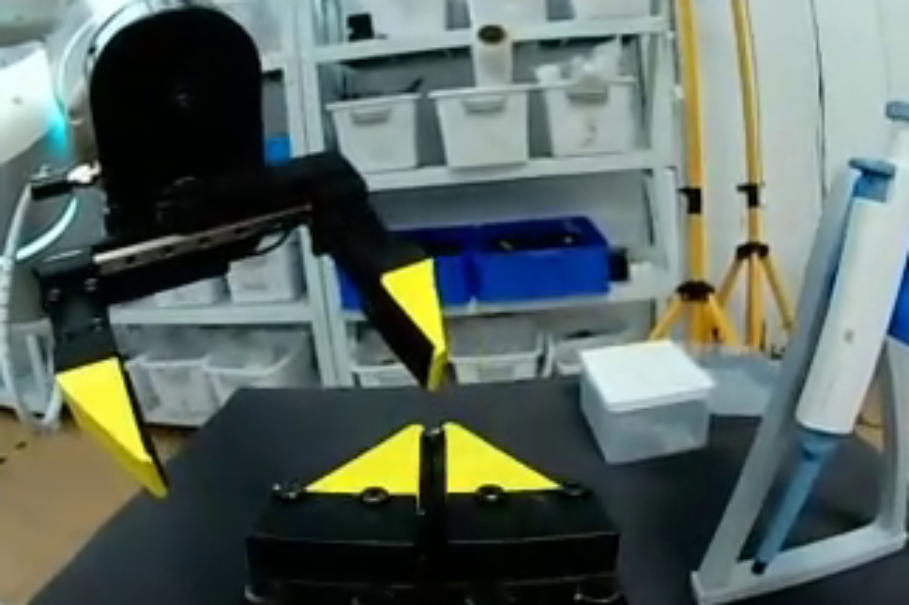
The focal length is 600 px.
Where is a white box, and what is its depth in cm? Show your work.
Position in the image: (485, 122)
Edges: (442, 129), (526, 123)
Span in the image = sqrt((526 - 442)**2 + (129 - 123)**2) = 84 px
Physical span ~ 24.8 cm
Depth = focal length * physical span / span in the image = 600 * 24.8 / 84 = 177.1 cm
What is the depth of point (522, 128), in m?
1.71
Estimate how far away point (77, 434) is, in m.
2.10
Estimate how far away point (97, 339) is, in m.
0.15
